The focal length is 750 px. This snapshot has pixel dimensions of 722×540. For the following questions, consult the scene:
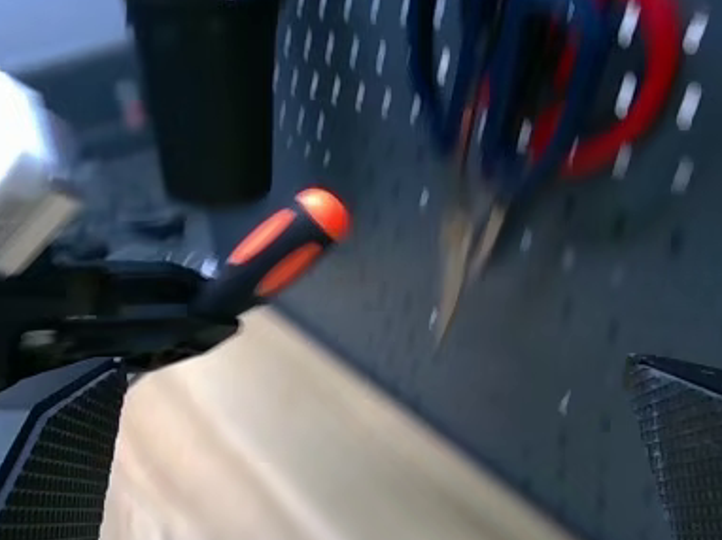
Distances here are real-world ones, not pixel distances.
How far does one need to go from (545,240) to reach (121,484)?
30.3 centimetres

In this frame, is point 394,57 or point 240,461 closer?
point 394,57

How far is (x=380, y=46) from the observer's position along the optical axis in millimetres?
359

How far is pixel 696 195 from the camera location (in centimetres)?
24.6

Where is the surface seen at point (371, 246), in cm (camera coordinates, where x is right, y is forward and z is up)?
(0.6, 44.8, 1.4)

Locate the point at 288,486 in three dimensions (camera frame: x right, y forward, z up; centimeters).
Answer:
(-4.3, 43.4, -12.8)

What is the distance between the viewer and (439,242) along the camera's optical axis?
0.380m

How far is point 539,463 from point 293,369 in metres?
0.210

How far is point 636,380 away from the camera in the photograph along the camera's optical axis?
10.8 cm

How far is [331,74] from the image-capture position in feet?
1.329

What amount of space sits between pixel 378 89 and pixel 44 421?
320 mm

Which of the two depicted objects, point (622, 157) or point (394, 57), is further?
point (394, 57)

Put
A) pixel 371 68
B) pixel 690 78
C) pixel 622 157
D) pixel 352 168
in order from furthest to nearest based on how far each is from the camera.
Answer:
pixel 352 168 → pixel 371 68 → pixel 622 157 → pixel 690 78

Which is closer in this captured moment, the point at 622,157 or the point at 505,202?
the point at 622,157

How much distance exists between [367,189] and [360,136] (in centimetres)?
3.1

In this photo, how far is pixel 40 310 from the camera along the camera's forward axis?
23.3 cm

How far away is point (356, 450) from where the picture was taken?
0.454m

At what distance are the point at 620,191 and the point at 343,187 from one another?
204mm

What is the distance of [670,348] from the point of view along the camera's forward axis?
27.9cm

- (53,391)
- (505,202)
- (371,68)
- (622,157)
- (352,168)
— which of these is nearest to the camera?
(53,391)

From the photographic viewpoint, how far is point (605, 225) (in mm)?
282

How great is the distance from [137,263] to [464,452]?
0.243 m

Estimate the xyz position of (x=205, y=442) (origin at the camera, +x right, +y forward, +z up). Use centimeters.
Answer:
(-10.2, 47.8, -11.3)
